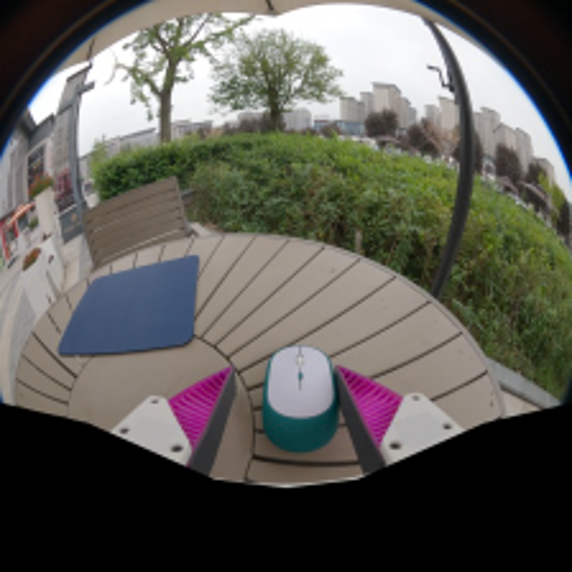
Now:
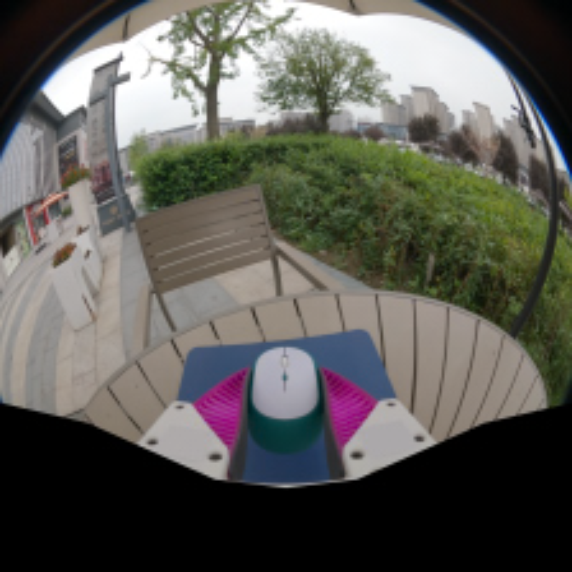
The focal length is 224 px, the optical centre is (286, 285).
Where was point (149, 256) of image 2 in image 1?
[91, 241]
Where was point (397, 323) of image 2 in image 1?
[227, 252]
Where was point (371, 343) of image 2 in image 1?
[195, 263]
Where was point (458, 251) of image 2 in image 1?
[383, 224]
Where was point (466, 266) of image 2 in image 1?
[393, 238]
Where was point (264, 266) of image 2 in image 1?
hidden
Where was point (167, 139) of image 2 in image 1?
[126, 144]
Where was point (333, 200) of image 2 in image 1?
[268, 191]
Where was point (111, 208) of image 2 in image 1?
[71, 215]
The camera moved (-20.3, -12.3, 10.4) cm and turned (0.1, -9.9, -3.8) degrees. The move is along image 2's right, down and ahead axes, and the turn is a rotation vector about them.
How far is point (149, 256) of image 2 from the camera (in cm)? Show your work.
Match in image 1: (91, 241)
Lens distortion: too large to triangulate
Depth ≈ 63.9 cm
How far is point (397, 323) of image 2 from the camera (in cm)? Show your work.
Match in image 1: (227, 252)
Lens distortion: too large to triangulate
Depth ≈ 31.0 cm
